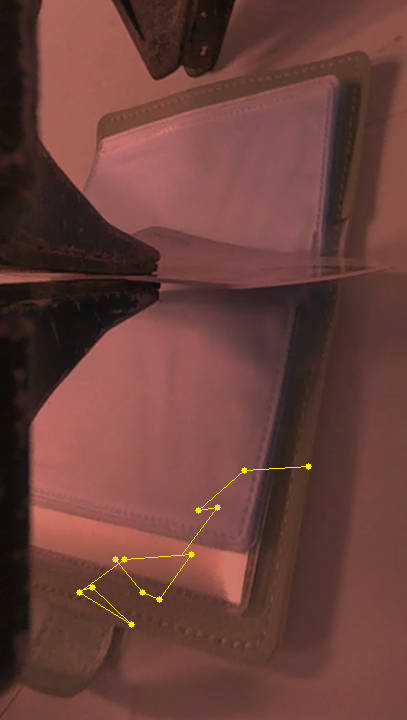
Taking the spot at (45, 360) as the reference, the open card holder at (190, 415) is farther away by 0.067 m.
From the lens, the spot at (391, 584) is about 0.122 m away.
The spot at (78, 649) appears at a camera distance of 0.151 m.
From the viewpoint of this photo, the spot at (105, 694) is 0.144 m away.
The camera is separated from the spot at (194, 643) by 0.136 m.
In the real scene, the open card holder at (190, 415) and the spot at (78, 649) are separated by 0.058 m, point to point.
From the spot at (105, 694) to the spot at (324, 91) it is 0.162 m.
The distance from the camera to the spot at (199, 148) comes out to 0.190 m.
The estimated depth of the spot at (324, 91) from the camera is 0.173 m.
